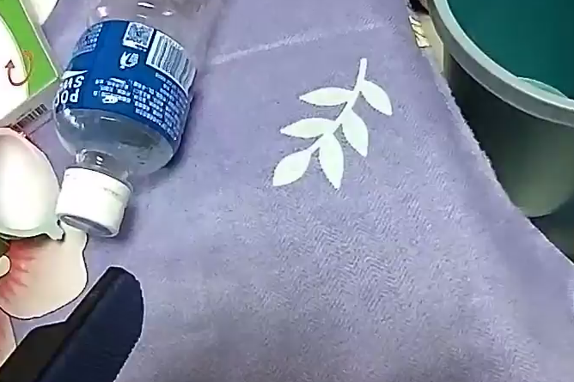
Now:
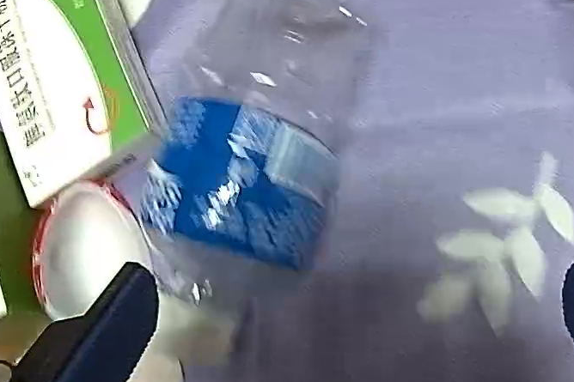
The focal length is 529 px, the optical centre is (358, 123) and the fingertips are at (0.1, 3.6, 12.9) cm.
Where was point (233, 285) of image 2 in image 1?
[123, 153]
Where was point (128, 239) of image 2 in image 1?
[41, 169]
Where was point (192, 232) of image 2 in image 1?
[92, 105]
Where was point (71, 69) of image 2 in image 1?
out of view
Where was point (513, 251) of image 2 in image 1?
[342, 127]
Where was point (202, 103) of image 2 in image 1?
[100, 24]
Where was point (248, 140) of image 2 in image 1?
[134, 41]
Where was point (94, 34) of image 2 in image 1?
[14, 15]
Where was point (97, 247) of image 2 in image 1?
[16, 173]
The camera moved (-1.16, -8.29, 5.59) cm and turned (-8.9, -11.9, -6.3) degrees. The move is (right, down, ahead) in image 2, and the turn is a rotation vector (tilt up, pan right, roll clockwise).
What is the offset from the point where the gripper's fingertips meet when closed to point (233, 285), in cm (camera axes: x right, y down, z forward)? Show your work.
Match in image 1: (123, 153)
Lens distortion: significant, but it mostly cancels in the depth
With the camera's turn undone = (123, 153) rotated by (8.9, 11.9, 6.3) degrees = (247, 53)
Shift in y = 53 − 285 = -232 px
Pixels from centre = 53 − 123 = -70 px
Depth = (focal length × move down − pixels from centre × move ahead) ÷ shift = (529 × (-8.29) − (-70) × 5.59) ÷ (-232) = (-4385.41 − (-391.3)) ÷ (-232) = -3994.11 ÷ (-232) = 17.2 cm
Right of the camera ≈ -4.3 cm
Down from the camera ≈ 5.6 cm
Offset = (right, down, depth) − fingertips = (-4.3, 5.6, 17.2) − (0.1, 3.6, 12.9) = (-4.4, 2.0, 4.3) cm
Would closing now pinch that exact spot? no
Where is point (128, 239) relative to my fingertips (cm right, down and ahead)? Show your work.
Match in image 1: (41, 169)
Lens distortion: significant, but it mostly cancels in the depth
With the camera's turn undone = (41, 169) rotated by (8.9, 11.9, 6.3) degrees = (176, 60)
Shift in y = 60 − 239 = -179 px
Pixels from centre = 60 − 123 = -63 px
Depth = (focal length × move down − pixels from centre × move ahead) ÷ shift = (529 × (-8.29) − (-63) × 5.59) ÷ (-179) = (-4385.41 − (-352.17)) ÷ (-179) = -4033.24 ÷ (-179) = 22.5 cm
Right of the camera ≈ -10.8 cm
Down from the camera ≈ 5.4 cm
Offset = (right, down, depth) − fingertips = (-10.8, 5.4, 22.5) − (0.1, 3.6, 12.9) = (-10.9, 1.8, 9.6) cm
Would closing now pinch that exact spot? no
